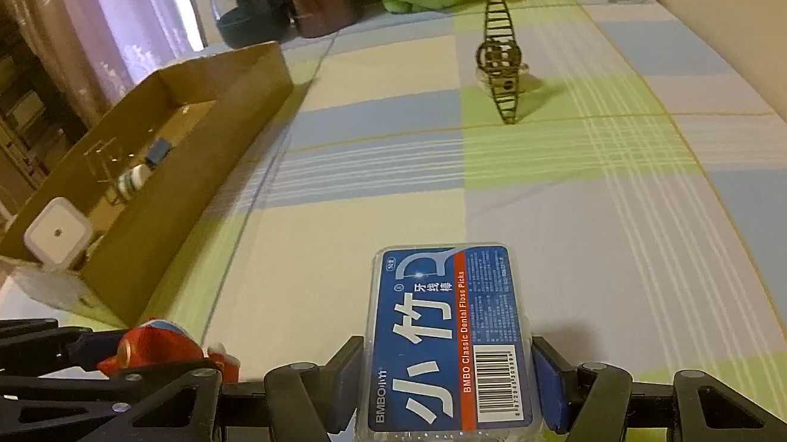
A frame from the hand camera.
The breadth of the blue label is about 0.042 meters.
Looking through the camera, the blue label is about 0.123 meters away.
